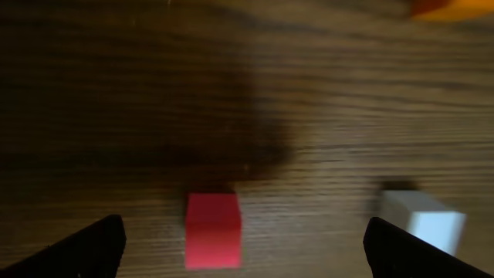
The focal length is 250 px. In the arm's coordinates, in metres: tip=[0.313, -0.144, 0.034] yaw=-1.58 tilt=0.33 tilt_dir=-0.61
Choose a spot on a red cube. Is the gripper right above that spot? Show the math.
Red cube: at (212, 230)
Where the gripper would land: (235, 203)
Error right in the picture: about -0.011 m
Error up in the picture: about -0.007 m
Picture right, in the arm's axes = (cos(yaw), sin(yaw)) = (cos(-1.58), sin(-1.58)) = (-0.009, -1.000)
Picture up, in the arm's axes = (-sin(yaw), cos(yaw)) = (1.000, -0.009)
Move = error right * picture right + error up * picture up = -0.011 * (-0.009, -1.000) + (-0.007) * (1.000, -0.009) = (-0.007, 0.011) m
Target = tip + move = (0.313, -0.144) + (-0.007, 0.011) = (0.306, -0.133) m
Distance to move = sqrt((-0.007)^2 + 0.011^2) = 0.013 m
Lined up (within 0.02 m)? 0.013 < 0.02, so yes
